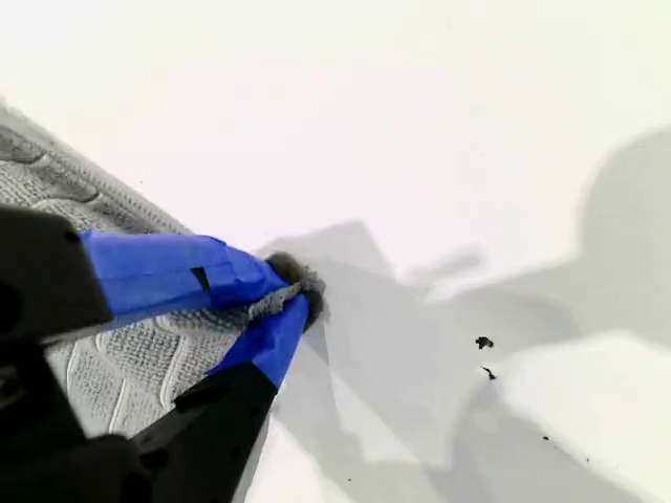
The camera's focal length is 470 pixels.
Query: The spot at (577, 236) is how far from the camera? Roughly is fine.
Result: ~95 mm
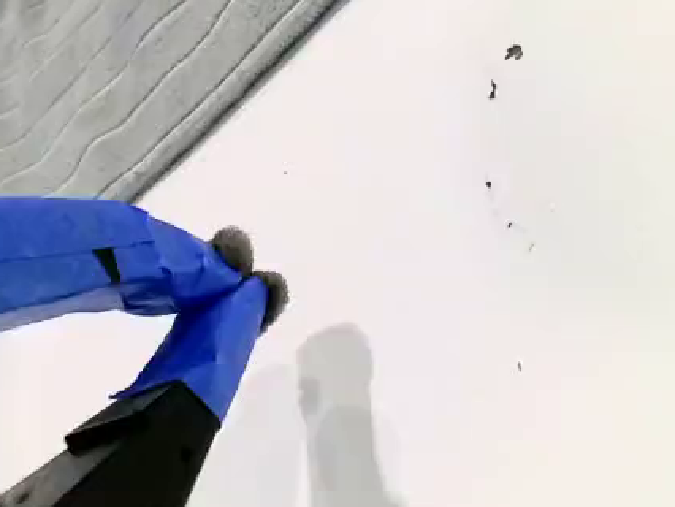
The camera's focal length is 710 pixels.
Query: The spot at (382, 480) is how far from the camera? Roughly is fine.
Result: ~140 mm
